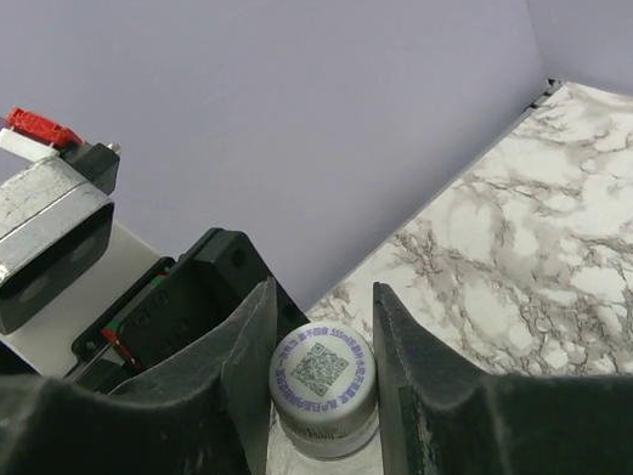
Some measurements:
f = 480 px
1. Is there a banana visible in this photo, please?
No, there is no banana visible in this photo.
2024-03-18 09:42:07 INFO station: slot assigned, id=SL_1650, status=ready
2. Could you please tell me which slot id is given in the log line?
SL_1650
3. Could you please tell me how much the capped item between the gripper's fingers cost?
Sorry, the photo can't show its price.
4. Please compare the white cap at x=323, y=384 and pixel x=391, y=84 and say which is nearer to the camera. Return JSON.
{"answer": "white cap at x=323, y=384"}
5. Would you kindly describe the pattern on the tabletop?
The tabletop has a marble-like pattern, with grey-brown veins running through a pale background.
